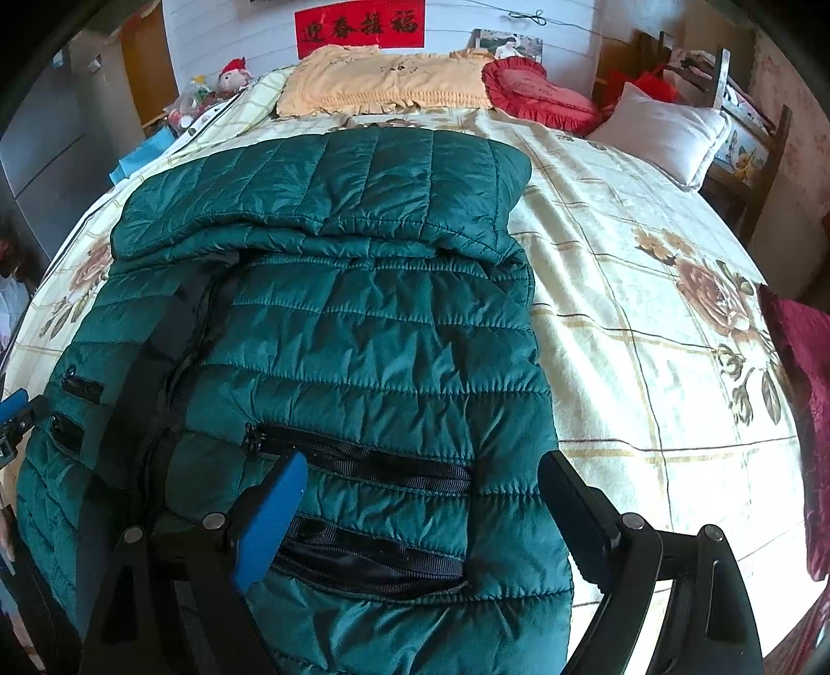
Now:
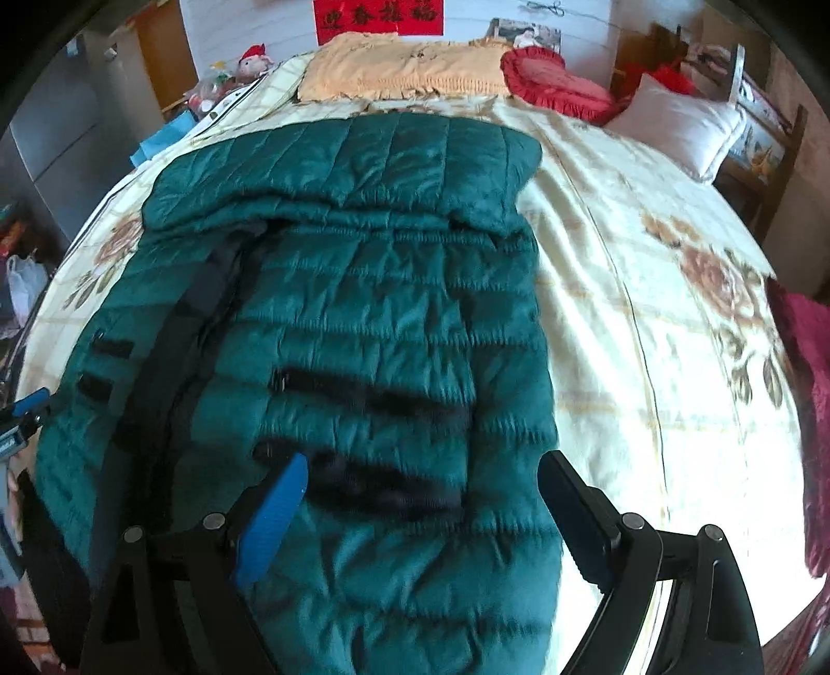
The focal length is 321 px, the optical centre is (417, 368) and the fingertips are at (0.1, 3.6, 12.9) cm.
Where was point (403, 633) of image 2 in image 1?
out of view
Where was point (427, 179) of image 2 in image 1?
[411, 202]
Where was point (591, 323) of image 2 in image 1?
[591, 355]
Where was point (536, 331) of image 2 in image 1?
[537, 374]
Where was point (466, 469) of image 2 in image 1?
[467, 537]
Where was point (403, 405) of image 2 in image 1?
[392, 467]
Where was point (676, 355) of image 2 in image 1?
[678, 382]
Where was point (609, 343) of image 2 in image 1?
[610, 376]
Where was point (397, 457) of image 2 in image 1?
[389, 526]
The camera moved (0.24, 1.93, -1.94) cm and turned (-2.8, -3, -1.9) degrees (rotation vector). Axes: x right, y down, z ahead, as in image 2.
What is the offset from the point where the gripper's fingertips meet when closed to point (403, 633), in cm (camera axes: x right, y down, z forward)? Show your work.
In image 1: out of view, so can't triangulate
Estimated depth ≈ 10.3 cm
Right of the camera ≈ -0.6 cm
Down from the camera ≈ 11.4 cm
From the fingertips = (right, down, depth) - fingertips = (-0.6, 11.4, 10.3) - (0.1, 3.6, 12.9) = (-0.7, 7.8, -2.6) cm
Between the fingers? no
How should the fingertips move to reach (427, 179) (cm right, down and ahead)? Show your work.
In image 1: (411, 202)
Lens distortion: too large to triangulate
Estimated depth ≈ 21.1 cm
Right of the camera ≈ 0.7 cm
Down from the camera ≈ -14.2 cm
From the fingertips = (right, down, depth) - fingertips = (0.7, -14.2, 21.1) - (0.1, 3.6, 12.9) = (0.6, -17.8, 8.2) cm
Between the fingers? no
